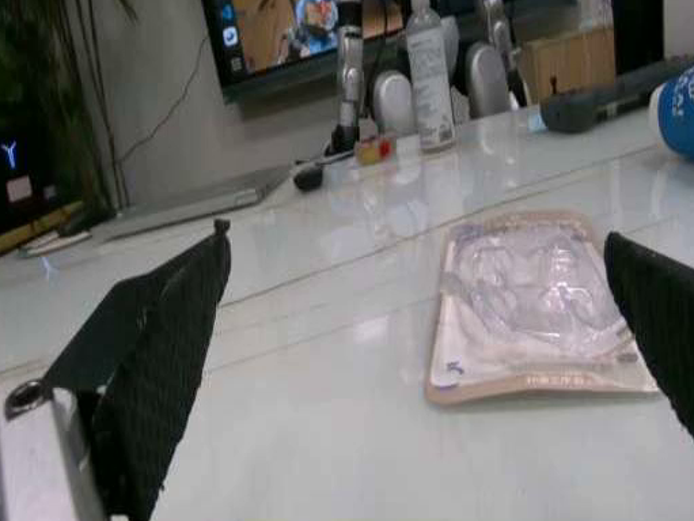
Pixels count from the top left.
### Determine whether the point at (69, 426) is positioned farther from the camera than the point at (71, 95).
no

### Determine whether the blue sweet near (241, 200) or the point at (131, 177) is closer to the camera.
not in view

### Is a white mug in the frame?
no

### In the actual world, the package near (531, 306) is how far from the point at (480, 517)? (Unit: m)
0.109

